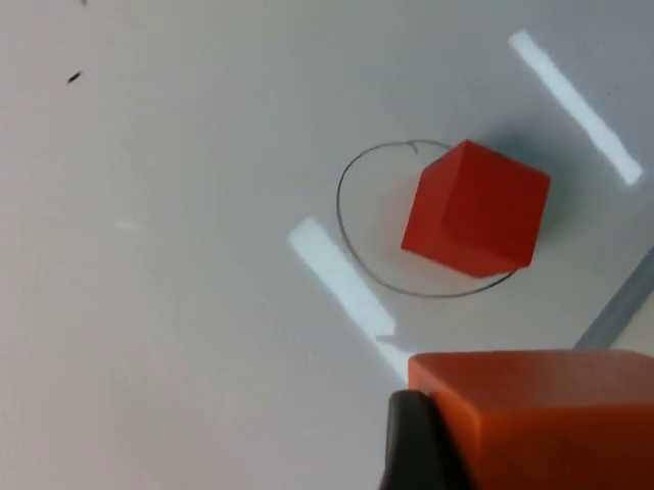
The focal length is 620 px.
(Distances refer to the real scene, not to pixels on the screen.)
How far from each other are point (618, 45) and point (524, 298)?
7.47 inches

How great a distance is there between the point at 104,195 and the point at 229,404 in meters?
0.12

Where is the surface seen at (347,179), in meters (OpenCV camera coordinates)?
(0.010, -0.043, 0.348)

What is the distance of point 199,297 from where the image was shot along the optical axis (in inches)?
12.46

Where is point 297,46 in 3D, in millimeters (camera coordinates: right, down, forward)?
(-18, -119, 356)

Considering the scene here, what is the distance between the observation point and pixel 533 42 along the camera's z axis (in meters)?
0.40

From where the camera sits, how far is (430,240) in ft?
1.01

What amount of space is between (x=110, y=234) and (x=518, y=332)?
0.23 meters

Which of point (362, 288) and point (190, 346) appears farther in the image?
point (362, 288)

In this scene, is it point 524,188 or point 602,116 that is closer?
point 524,188

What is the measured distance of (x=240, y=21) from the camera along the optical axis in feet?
1.15

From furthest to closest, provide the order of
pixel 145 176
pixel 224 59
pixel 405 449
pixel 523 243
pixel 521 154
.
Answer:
pixel 521 154
pixel 224 59
pixel 145 176
pixel 523 243
pixel 405 449

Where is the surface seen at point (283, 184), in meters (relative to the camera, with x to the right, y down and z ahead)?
(-0.025, -0.039, 0.338)

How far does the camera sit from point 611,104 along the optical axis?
408 mm

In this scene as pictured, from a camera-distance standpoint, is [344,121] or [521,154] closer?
[344,121]

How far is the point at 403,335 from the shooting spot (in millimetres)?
341

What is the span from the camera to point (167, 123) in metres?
0.33

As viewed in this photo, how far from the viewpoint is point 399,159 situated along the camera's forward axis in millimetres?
359

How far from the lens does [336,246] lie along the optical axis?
1.114 ft

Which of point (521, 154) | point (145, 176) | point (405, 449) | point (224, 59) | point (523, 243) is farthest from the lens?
point (521, 154)

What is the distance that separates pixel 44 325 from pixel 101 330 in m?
0.03

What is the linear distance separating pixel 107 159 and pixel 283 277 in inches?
4.20

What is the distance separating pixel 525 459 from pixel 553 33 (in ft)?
1.22
